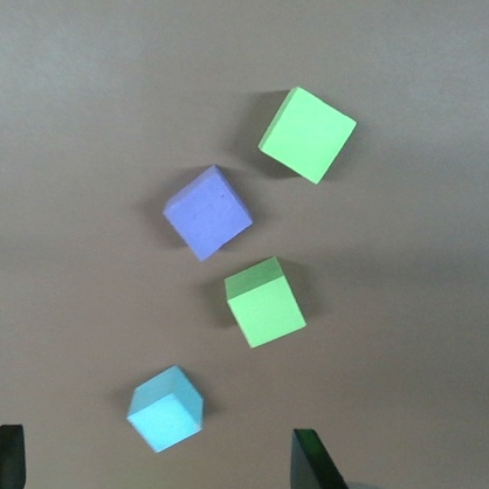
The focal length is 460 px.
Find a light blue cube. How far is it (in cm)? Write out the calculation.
Location: (166, 408)
Endpoints: (135, 429), (197, 391)
Size in pixels = √((197 - 135)² + (429 - 391)²) = 73 px
Real size ≈ 8.5 cm
Distance from the camera = focal length × real size / size in pixels = 460 × 8.5 / 73 = 53.6 cm
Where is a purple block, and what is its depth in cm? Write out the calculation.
Location: (205, 211)
Endpoints: (179, 235), (234, 192)
Size in pixels = √((234 - 179)² + (235 - 192)²) = 70 px
Real size ≈ 6.4 cm
Distance from the camera = focal length × real size / size in pixels = 460 × 6.4 / 70 = 42.1 cm
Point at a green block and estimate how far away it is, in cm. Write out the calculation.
Location: (307, 133)
Endpoints: (287, 165), (326, 103)
Size in pixels = √((326 - 287)² + (165 - 103)²) = 73 px
Real size ≈ 6.0 cm
Distance from the camera = focal length × real size / size in pixels = 460 × 6.0 / 73 = 37.8 cm
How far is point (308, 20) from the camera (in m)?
0.41
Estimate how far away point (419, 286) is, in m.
0.50
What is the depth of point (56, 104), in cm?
44.7
